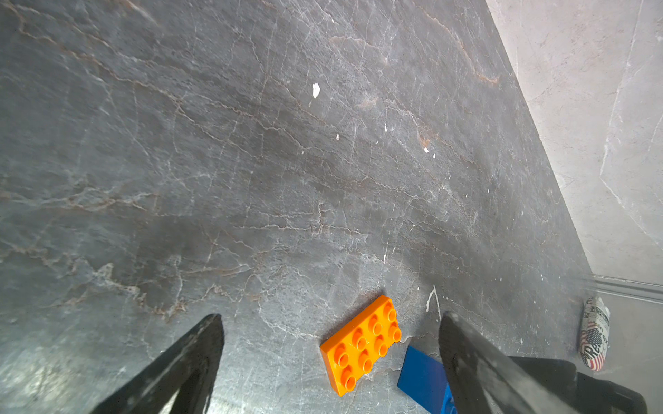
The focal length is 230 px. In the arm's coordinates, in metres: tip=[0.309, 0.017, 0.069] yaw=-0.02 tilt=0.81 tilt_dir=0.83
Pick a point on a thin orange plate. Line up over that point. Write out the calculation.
Thin orange plate: at (360, 346)
Going straight down, the gripper lands at: (278, 295)
Error right in the image: about 0.057 m
Error up in the image: about -0.039 m
Image right, in the arm's axes = (cos(yaw), sin(yaw)) = (cos(-0.02), sin(-0.02)) = (1.000, -0.020)
Image up, in the arm's axes = (-sin(yaw), cos(yaw)) = (0.020, 1.000)
Move = error right * image right + error up * image up = 0.057 * (1.000, -0.020) + (-0.039) * (0.020, 1.000) = (0.056, -0.040) m
Target = tip + move = (0.309, 0.017) + (0.056, -0.040) = (0.365, -0.023) m
Length of the move = sqrt(0.056^2 + (-0.040)^2) = 0.069 m
Lined up before moving (within 0.02 m)? 0.069 >= 0.02, so no
